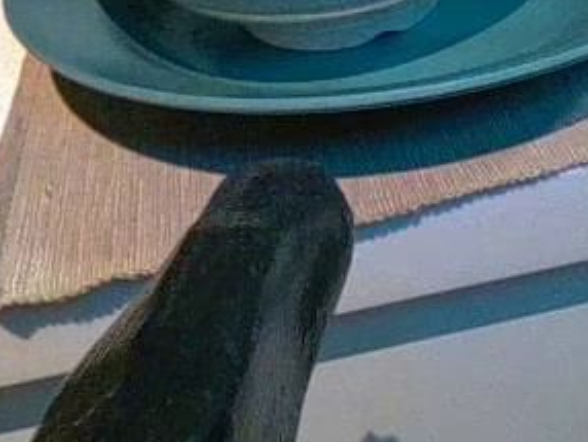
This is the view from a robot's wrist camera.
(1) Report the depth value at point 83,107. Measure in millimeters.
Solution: Approximately 256 mm.
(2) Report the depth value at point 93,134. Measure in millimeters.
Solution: Approximately 244 mm.
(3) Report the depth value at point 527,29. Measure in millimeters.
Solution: Approximately 231 mm.
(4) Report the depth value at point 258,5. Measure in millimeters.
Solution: Approximately 208 mm.
